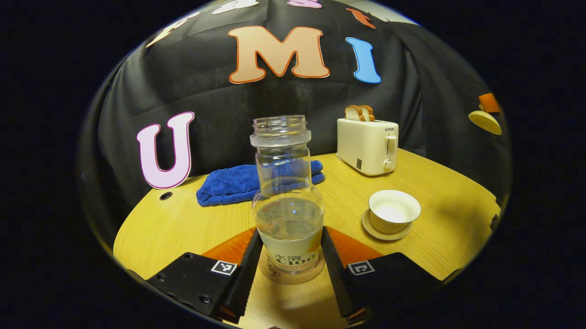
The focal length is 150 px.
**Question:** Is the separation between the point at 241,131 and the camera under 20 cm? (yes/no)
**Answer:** no

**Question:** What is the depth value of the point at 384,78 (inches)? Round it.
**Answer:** ~17 in

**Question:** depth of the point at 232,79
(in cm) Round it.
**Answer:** ~35 cm

